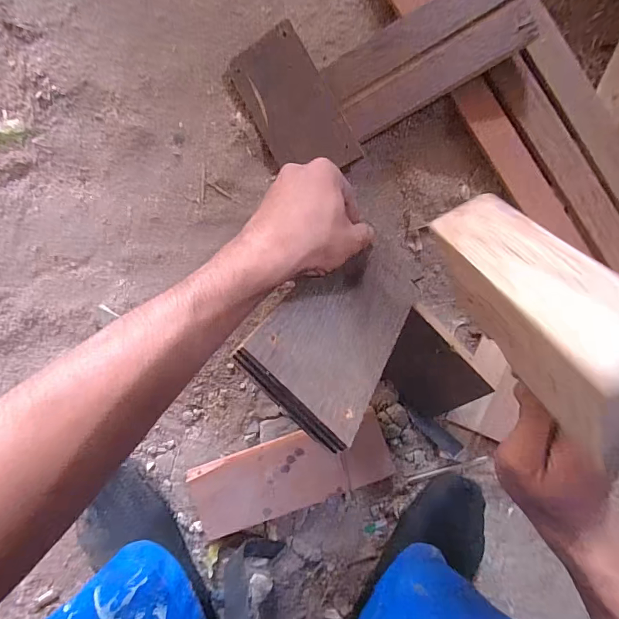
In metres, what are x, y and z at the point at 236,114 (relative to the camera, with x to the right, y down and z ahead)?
(-0.076, -0.204, 0.419)

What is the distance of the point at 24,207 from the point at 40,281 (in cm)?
7.8

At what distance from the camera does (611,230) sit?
413 mm

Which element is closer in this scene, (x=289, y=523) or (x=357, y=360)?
(x=357, y=360)

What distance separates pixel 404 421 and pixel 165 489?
272 mm

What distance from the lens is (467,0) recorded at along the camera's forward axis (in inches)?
14.68

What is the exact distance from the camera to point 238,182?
1.385ft

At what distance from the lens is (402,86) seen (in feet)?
1.28

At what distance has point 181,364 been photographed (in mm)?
208

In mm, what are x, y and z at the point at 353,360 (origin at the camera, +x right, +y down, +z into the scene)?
(28, 33, 258)

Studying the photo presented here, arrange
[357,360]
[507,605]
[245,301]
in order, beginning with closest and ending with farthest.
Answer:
[245,301] < [357,360] < [507,605]

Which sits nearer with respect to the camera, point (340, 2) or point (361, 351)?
point (361, 351)

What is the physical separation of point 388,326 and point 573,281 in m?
0.15

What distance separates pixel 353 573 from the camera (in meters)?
0.45

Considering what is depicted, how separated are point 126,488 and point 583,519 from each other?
0.40 metres

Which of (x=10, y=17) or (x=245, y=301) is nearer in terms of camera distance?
(x=245, y=301)

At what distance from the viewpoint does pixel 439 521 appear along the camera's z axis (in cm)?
44.9

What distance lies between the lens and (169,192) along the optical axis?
425 millimetres

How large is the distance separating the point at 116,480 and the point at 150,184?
0.31 meters

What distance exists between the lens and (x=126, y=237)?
1.393ft

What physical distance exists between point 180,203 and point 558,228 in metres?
0.40

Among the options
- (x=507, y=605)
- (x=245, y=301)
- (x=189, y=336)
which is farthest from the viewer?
(x=507, y=605)

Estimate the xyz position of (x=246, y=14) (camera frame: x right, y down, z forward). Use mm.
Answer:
(-66, -310, 422)
